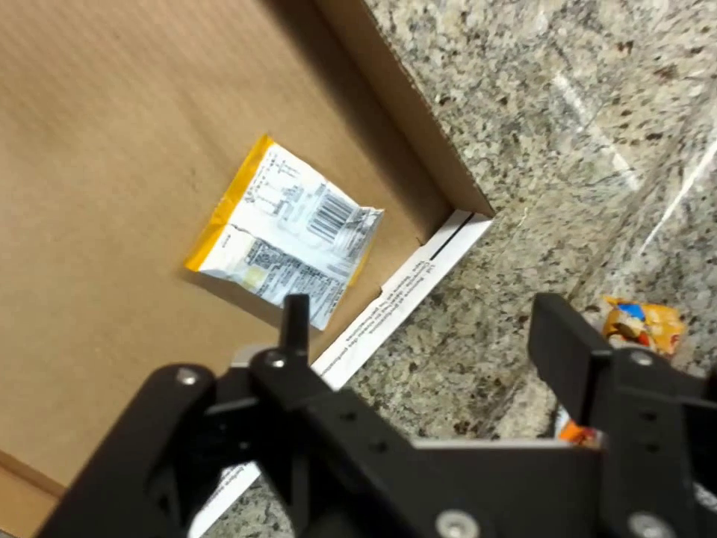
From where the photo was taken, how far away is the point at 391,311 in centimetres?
37.0

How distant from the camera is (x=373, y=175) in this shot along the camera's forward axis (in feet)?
1.21

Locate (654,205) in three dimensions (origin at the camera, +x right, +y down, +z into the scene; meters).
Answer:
(0.184, -0.040, 0.354)

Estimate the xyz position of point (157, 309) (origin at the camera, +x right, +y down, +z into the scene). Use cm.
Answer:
(-12.0, 2.4, 31.9)

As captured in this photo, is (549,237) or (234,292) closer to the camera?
(234,292)

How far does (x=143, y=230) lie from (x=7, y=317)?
8.5 cm

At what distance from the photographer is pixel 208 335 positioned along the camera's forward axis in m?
0.34

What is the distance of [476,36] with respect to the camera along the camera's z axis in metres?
0.38

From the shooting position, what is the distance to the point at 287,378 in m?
0.11

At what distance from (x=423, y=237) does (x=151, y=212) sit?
18.9 centimetres

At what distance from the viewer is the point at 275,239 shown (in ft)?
1.06

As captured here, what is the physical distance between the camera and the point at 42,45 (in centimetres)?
26.2

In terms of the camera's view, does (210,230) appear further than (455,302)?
No

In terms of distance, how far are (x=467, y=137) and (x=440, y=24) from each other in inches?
3.08

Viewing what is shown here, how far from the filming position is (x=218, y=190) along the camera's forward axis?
0.32 m

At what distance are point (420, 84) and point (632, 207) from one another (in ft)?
0.53

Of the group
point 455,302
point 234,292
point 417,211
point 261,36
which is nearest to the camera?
point 261,36

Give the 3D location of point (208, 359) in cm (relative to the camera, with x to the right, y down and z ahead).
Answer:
(-9.5, 5.7, 34.3)

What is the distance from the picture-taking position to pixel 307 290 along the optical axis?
0.34 m

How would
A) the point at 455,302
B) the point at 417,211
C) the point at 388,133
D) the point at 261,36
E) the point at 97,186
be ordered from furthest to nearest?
the point at 455,302 → the point at 417,211 → the point at 388,133 → the point at 261,36 → the point at 97,186

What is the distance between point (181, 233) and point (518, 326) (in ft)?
0.78

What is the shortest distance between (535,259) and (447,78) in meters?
0.14

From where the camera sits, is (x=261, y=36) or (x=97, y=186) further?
(x=261, y=36)
